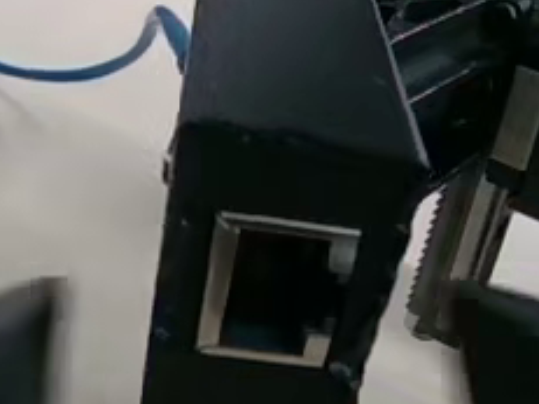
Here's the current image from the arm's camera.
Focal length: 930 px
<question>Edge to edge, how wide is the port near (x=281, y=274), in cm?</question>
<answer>1.3 cm</answer>
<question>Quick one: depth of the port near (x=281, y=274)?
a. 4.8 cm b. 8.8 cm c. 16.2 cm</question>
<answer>b</answer>
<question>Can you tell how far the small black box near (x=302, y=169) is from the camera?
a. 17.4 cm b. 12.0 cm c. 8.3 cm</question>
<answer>c</answer>
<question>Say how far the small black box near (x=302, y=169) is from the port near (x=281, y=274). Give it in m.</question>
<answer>0.011 m</answer>
